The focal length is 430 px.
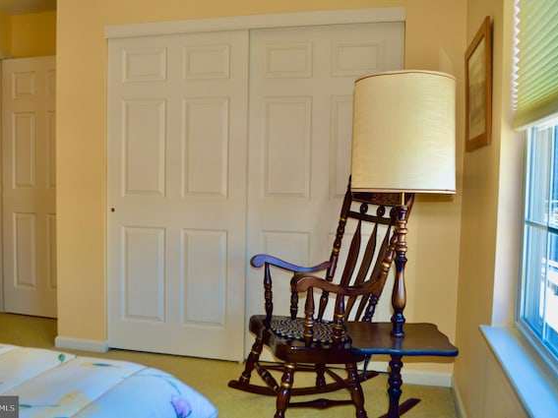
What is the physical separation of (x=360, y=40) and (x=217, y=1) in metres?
0.86

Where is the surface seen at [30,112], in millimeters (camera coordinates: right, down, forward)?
(-1985, -768, 3393)

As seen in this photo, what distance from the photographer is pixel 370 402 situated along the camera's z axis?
2181 mm

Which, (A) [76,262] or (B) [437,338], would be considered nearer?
(B) [437,338]

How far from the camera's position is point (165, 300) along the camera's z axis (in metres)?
2.69

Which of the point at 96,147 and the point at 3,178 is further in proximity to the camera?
the point at 3,178

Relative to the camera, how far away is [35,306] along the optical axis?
3420 millimetres

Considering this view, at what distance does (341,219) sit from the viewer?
2.22 meters

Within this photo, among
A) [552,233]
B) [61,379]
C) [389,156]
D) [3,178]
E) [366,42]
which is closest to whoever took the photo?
[61,379]

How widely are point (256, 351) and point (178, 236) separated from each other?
0.91m

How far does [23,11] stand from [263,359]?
3218 millimetres

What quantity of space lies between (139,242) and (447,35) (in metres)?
2.12

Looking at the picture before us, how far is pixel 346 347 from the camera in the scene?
1719mm

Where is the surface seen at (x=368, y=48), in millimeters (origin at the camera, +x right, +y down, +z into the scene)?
(492, -883, 2401)

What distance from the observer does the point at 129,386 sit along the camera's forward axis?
103 centimetres

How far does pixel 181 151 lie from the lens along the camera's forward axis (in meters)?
2.62

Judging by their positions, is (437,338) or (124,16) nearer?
(437,338)

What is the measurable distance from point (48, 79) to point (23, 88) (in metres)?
0.24

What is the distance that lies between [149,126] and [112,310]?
3.92 ft

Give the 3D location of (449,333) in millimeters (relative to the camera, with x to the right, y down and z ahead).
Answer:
(919, 676, 2373)

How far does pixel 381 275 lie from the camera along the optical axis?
1.68 metres

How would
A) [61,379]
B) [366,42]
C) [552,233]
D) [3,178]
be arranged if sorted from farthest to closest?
[3,178] > [366,42] > [552,233] > [61,379]

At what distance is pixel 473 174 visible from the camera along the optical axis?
1.96 meters
